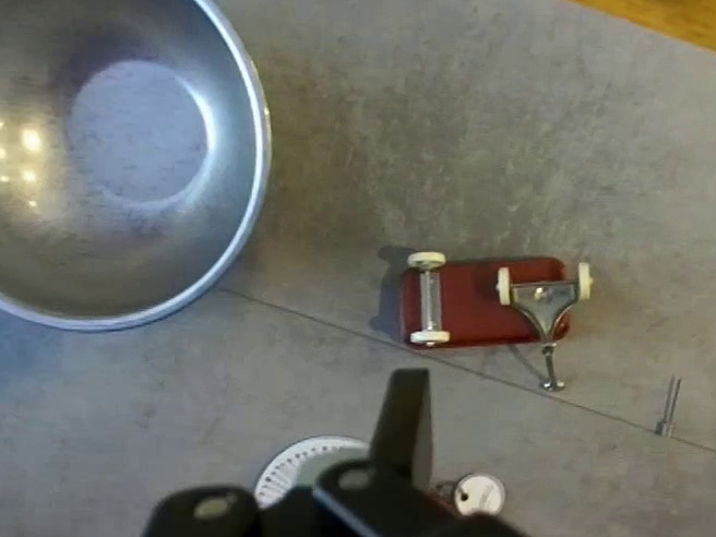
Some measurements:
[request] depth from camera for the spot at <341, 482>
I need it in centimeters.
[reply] Looks like 11.5 centimeters.
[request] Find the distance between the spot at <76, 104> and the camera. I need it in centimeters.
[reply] Maybe 50.6 centimeters.
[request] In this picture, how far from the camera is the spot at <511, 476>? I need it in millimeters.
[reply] Around 490 millimeters.
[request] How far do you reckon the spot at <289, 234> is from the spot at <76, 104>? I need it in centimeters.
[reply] Just about 14.2 centimeters.
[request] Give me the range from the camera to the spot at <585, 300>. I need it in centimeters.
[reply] 46.4 centimeters from the camera.
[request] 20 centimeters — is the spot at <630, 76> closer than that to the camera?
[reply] no
